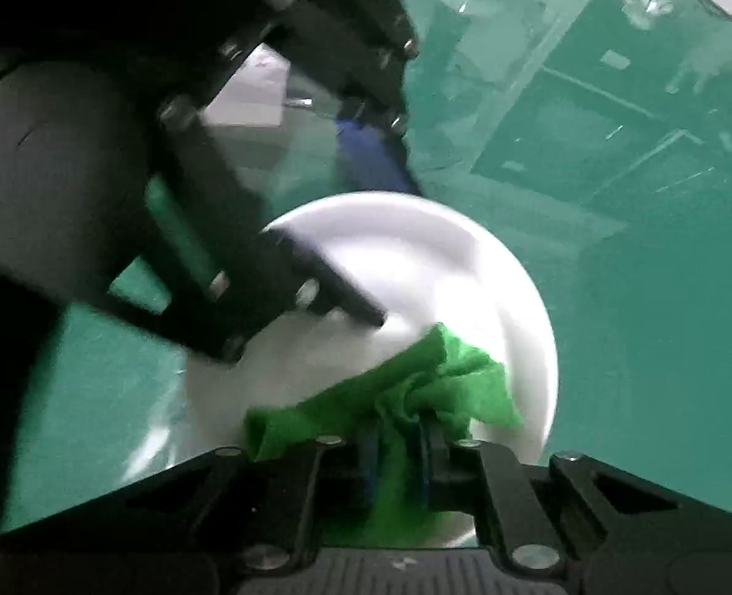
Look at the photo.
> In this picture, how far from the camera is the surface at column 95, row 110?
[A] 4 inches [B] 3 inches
B
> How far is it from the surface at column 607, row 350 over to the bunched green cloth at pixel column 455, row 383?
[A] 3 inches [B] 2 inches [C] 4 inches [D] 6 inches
C
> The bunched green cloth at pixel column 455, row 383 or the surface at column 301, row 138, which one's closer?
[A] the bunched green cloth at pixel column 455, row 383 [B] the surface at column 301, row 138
A
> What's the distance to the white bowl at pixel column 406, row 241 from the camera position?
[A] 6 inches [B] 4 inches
A
